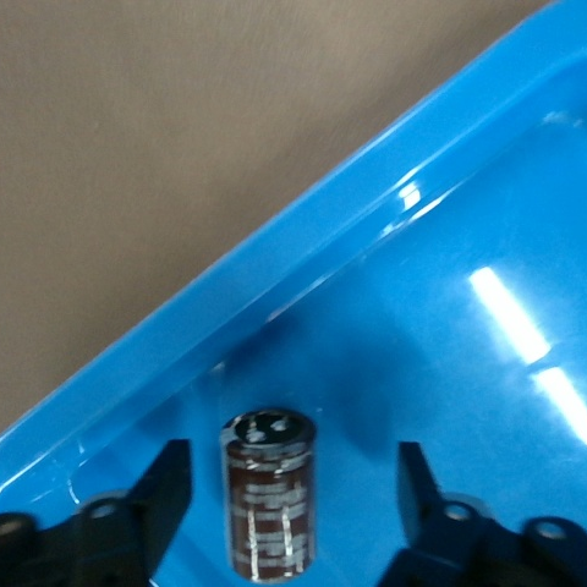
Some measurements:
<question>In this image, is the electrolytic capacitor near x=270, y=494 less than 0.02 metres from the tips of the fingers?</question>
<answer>No</answer>
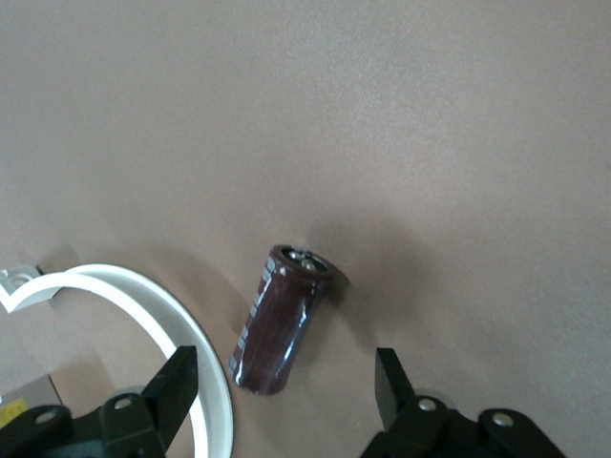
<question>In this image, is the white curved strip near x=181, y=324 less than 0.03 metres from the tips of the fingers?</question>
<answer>No</answer>
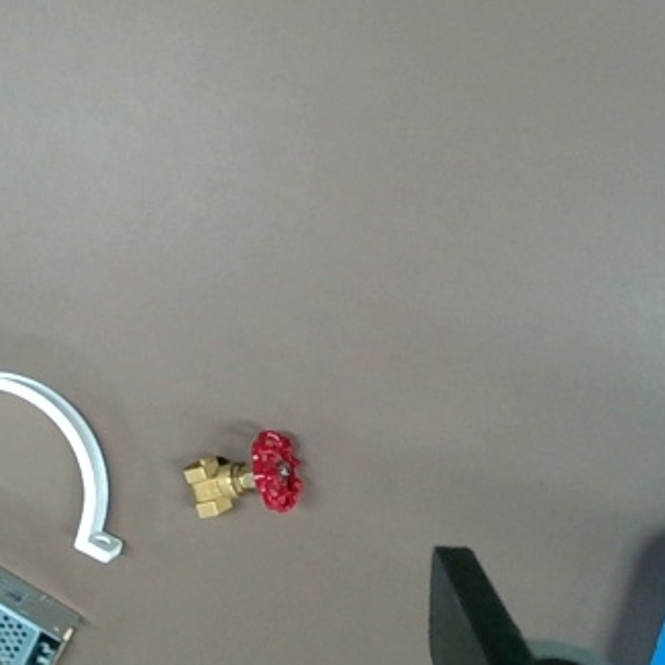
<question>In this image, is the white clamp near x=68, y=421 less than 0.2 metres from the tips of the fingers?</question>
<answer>No</answer>
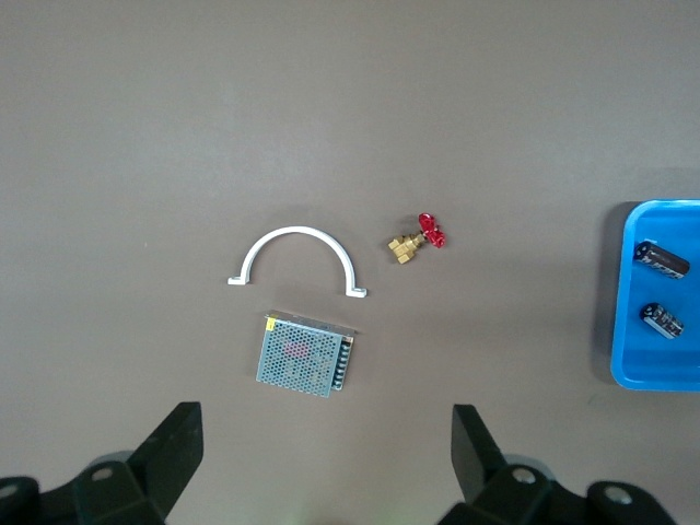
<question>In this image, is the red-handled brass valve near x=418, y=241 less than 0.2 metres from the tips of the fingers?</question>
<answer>No</answer>
